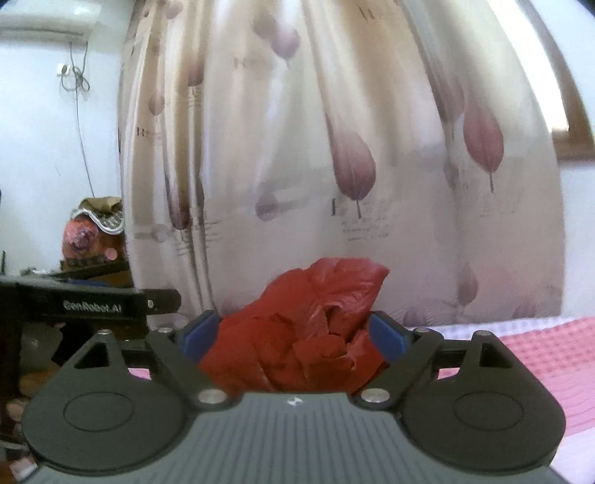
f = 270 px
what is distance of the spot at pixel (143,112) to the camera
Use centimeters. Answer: ~96.3 cm
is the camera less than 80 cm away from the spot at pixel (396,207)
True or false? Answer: true
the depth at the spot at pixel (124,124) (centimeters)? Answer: ~97.0 cm
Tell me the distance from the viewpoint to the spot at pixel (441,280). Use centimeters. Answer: ~50.5 cm
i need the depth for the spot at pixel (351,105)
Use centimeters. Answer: ~50.8 cm
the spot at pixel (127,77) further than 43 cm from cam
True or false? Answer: true
